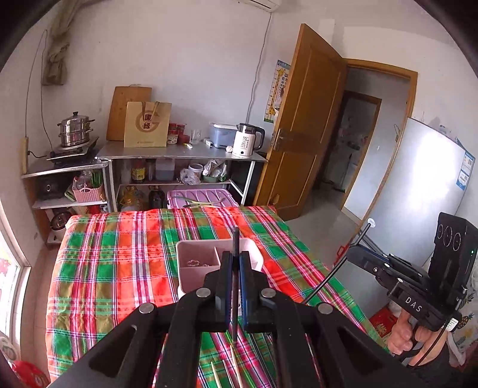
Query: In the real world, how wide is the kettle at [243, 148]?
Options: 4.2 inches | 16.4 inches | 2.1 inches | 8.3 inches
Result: 8.3 inches
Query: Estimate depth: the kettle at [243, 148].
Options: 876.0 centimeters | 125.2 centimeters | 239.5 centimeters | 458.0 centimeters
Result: 125.2 centimeters
